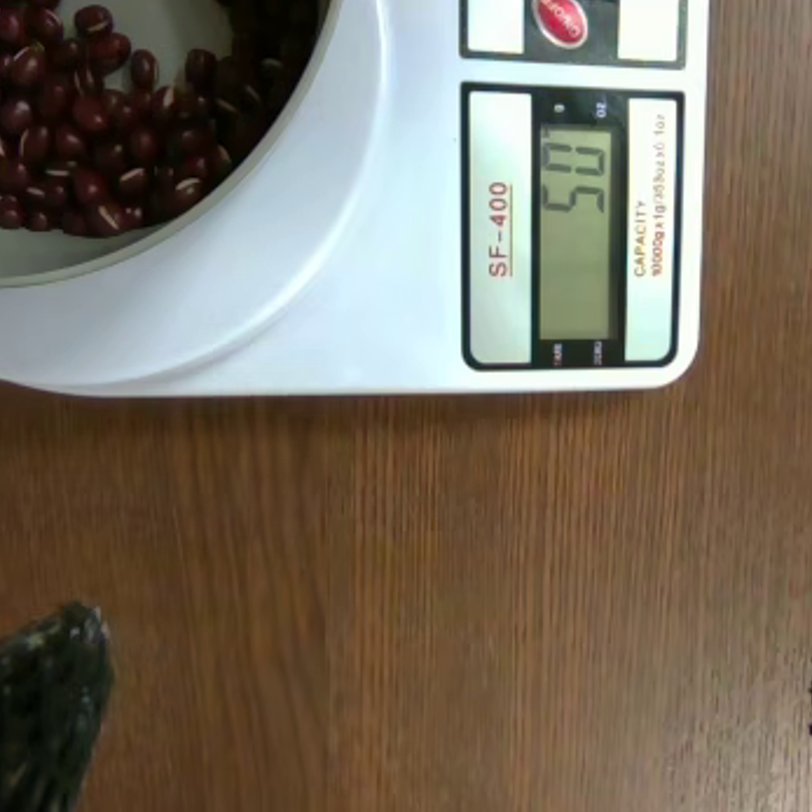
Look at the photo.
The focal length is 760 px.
- Approach-axis distance from fingertips to the scale at pixel (441,246), please. Use centimeters.
- 11 centimeters.
- am I lined up on the scale at pixel (441,246) to within 5 centimeters
- Yep.
- Does the direction the gripper faces take it within 1 centimeter of the display at pixel (576,296)?
- Nope.
- What is the depth gap between the gripper fingertips and the display at pixel (576,296), along the approach direction only (centimeters)?
- 11 centimeters.
